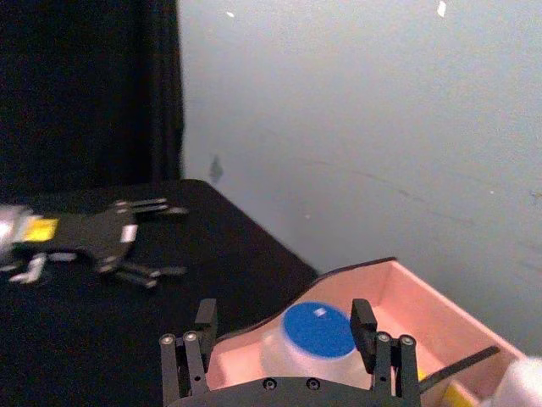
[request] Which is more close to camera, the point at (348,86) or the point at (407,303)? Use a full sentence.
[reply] Comparing the point at (348,86) with the point at (407,303), the nearer to the camera is the point at (407,303).
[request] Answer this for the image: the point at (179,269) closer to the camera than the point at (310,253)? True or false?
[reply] True.
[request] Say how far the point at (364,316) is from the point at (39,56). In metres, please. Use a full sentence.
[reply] The estimated distance from the point at (39,56) to the point at (364,316) is 0.85 metres.
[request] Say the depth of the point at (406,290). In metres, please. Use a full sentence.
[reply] The camera sees the point at (406,290) at a depth of 0.30 metres.
